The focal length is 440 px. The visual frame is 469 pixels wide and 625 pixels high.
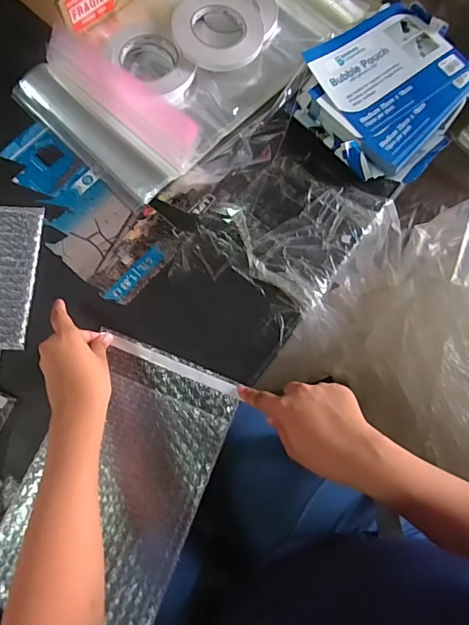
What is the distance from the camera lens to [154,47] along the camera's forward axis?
0.600m

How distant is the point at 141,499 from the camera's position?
0.478m

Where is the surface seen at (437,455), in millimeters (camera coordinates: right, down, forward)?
(264, 184, 585)

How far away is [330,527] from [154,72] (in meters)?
0.636

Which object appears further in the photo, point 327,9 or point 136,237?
point 327,9

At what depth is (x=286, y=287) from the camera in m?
0.543

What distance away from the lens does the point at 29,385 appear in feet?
1.662

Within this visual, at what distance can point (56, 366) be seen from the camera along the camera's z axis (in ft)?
1.391

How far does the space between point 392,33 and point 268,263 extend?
1.268ft

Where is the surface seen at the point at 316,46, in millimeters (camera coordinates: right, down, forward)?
(111, -362, 581)

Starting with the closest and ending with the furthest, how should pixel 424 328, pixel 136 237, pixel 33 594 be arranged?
pixel 33 594, pixel 136 237, pixel 424 328

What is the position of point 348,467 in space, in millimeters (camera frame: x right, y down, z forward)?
(96, 130, 378)

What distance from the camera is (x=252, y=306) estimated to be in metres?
0.537

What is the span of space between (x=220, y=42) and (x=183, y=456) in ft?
1.859

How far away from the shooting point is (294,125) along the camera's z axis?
60.2 cm

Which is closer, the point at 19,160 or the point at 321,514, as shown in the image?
the point at 321,514

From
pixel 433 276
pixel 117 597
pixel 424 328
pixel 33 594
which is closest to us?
pixel 33 594

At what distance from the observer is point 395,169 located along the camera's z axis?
22.47 inches

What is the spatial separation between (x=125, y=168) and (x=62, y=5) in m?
0.233

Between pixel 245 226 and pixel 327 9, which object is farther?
pixel 327 9

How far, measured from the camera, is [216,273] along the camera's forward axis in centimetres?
54.6

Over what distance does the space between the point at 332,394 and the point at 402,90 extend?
0.441m

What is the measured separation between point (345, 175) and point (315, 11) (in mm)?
264
